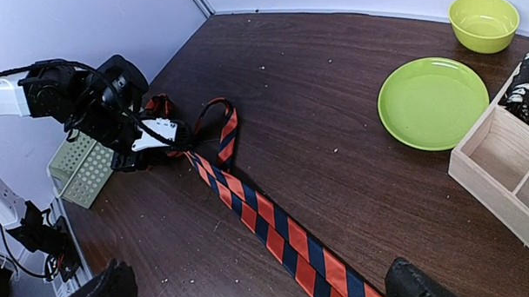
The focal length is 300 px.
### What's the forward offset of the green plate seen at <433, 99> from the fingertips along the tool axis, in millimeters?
264

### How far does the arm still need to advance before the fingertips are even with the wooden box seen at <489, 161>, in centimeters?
16.1

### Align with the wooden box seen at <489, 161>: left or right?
right

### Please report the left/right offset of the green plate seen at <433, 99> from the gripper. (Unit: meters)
right: 0.234

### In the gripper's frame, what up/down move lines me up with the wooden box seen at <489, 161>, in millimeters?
down: 56

